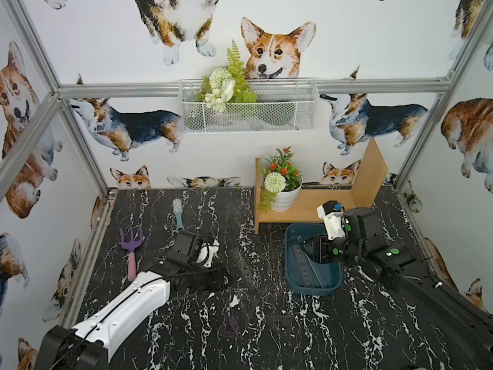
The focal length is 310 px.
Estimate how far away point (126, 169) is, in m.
1.192
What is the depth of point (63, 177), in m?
0.943
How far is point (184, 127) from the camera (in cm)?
94.0
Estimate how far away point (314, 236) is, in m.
0.745
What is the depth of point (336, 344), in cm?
85.7
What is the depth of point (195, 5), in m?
0.793
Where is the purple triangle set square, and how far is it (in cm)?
(230, 329), 88.5 cm
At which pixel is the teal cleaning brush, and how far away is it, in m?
(177, 203), 1.190 m
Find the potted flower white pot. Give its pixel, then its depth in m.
(282, 182), 0.934 m
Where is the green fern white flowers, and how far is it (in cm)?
(222, 86), 81.4 cm
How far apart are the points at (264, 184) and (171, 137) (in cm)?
40.4
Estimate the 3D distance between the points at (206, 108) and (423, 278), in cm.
66.4
